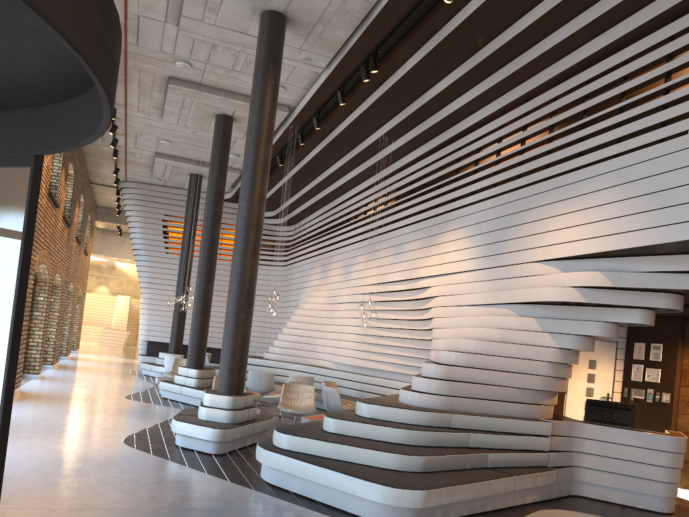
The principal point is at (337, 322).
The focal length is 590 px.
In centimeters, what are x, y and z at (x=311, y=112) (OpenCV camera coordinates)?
(-51, -408, 1155)

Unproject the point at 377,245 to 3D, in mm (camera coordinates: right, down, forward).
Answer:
(844, -1651, 12670)

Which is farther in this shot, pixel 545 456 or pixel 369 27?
pixel 369 27

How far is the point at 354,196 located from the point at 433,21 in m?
7.01

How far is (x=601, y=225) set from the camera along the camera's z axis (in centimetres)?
659

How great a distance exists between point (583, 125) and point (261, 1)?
4.51 meters

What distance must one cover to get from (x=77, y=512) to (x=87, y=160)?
15490 mm

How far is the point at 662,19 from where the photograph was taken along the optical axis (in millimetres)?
6095

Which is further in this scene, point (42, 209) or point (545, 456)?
point (42, 209)

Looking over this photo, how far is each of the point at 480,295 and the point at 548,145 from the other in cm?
222

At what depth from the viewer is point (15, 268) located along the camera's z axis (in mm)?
3426

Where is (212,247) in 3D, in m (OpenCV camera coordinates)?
(-2.58, -1.56, 12.26)

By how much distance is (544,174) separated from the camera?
7.65 m

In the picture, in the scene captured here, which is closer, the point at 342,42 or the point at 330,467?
the point at 330,467

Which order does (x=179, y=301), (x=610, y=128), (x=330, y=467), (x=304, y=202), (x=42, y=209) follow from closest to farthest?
(x=330, y=467)
(x=610, y=128)
(x=42, y=209)
(x=179, y=301)
(x=304, y=202)

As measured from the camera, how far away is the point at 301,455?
612 cm

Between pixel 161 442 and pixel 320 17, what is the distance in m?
6.18

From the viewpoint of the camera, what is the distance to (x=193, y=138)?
14543 mm

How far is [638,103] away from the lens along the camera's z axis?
644 centimetres

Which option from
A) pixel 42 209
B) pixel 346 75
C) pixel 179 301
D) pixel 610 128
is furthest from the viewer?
pixel 179 301

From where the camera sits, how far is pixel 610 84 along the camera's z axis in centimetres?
683

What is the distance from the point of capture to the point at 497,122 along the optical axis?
8921 mm

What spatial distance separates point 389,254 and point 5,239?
29.8ft
